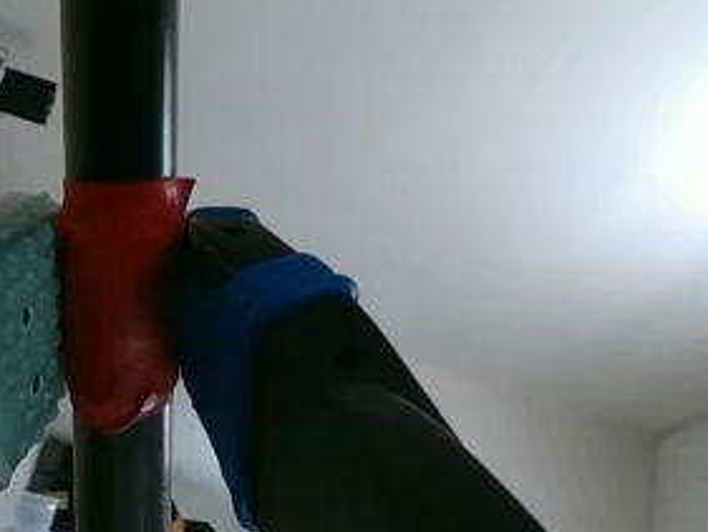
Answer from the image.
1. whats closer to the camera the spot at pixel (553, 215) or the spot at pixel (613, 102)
spot at pixel (613, 102)
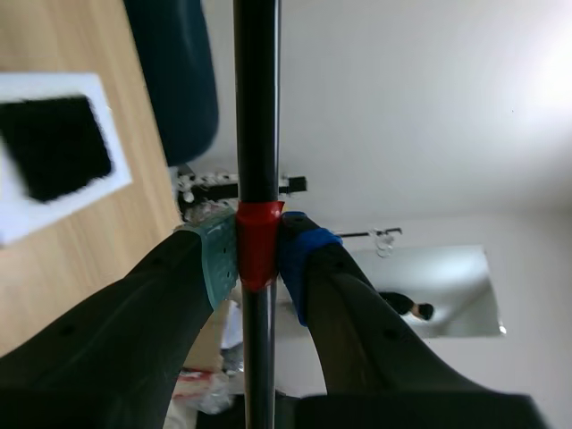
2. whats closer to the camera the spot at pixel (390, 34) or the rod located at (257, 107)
rod located at (257, 107)
